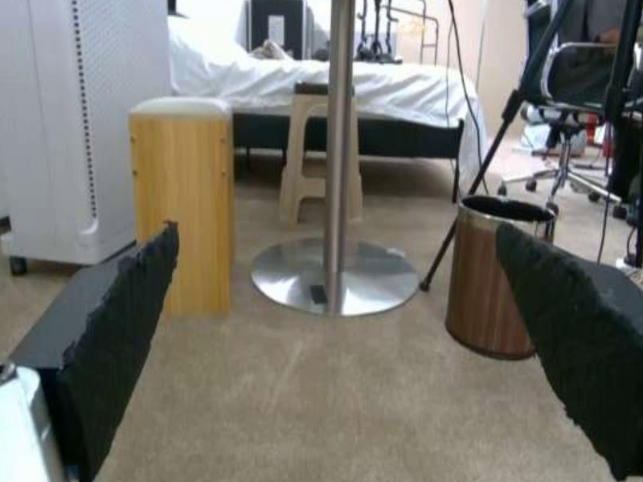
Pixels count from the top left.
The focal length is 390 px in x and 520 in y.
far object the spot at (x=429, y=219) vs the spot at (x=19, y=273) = the spot at (x=429, y=219)
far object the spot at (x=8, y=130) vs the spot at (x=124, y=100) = the spot at (x=124, y=100)
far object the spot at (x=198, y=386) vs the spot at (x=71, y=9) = the spot at (x=71, y=9)
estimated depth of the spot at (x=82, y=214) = 112.4 cm
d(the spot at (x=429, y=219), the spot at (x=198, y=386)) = 139.3 cm
